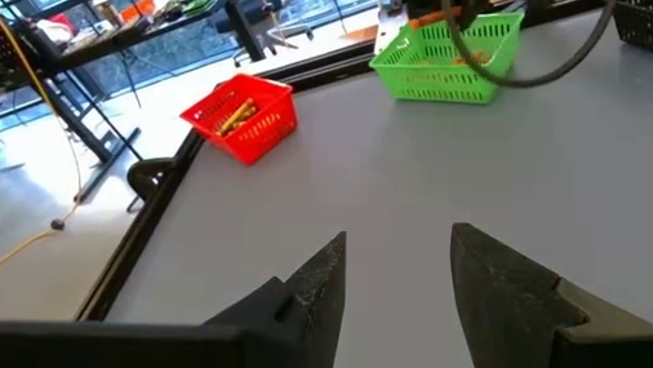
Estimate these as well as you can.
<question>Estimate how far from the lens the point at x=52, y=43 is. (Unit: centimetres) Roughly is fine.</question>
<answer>201 cm</answer>
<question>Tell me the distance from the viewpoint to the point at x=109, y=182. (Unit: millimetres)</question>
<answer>2679 mm</answer>
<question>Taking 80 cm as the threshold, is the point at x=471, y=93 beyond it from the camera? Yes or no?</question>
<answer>no</answer>
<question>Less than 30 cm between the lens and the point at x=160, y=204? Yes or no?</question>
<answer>no</answer>
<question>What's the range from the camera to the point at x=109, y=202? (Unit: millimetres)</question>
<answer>2488 mm</answer>
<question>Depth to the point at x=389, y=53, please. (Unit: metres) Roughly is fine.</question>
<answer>0.52 m</answer>
